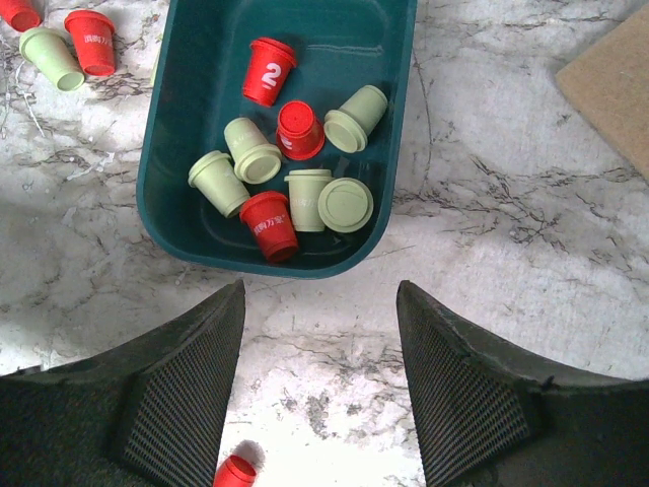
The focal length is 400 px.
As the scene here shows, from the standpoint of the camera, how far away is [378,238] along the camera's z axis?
0.23 metres

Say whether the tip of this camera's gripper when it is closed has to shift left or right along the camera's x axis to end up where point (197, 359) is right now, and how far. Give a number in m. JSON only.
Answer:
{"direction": "left", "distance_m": 0.025}

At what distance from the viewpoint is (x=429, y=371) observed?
0.10 metres

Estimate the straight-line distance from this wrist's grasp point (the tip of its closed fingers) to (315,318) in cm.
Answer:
15.6

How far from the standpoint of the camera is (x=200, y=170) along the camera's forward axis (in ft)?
0.93

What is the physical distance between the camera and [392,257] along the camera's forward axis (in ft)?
0.98

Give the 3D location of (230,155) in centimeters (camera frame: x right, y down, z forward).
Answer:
(-7.6, -7.2, 31.7)

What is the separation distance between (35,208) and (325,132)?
25.6 centimetres

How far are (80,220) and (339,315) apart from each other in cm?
23.0

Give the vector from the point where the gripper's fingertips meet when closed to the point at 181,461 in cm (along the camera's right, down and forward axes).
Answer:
(-2.6, 2.8, -6.4)

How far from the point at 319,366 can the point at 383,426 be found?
6.2 centimetres

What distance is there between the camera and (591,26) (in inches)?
11.75

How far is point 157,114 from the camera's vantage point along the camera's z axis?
0.26 metres

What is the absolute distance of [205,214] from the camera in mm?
313

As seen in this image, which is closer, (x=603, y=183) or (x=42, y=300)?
(x=603, y=183)

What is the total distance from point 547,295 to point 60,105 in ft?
1.40

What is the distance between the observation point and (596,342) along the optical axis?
0.905ft

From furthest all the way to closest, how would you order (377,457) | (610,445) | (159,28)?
(159,28) → (377,457) → (610,445)

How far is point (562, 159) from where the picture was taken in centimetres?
29.1

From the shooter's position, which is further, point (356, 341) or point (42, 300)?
point (42, 300)

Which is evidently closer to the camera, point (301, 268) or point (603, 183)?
point (301, 268)

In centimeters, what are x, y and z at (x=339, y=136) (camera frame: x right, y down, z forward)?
(0.9, -7.9, 28.8)

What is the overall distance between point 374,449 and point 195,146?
0.864 ft

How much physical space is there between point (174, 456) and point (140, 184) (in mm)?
213

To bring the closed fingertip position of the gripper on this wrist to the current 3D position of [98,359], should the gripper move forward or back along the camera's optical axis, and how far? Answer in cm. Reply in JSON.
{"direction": "back", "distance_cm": 6.8}

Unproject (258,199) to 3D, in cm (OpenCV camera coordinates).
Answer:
(-4.7, -3.2, 27.5)

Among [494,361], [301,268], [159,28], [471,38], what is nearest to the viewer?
[494,361]
